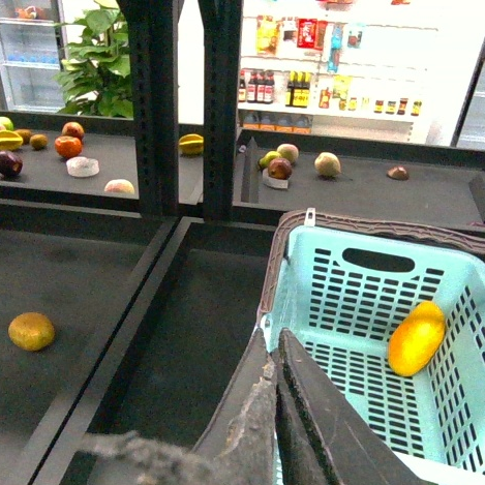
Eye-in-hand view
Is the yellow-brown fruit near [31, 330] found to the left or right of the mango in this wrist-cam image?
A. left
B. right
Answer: A
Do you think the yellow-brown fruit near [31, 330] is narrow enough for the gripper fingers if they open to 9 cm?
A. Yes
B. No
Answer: A
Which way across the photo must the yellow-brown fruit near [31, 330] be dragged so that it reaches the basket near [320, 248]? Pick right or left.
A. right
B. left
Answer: A
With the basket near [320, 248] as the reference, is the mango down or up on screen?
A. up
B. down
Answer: B
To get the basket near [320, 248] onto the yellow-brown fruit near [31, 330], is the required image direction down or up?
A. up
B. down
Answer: B
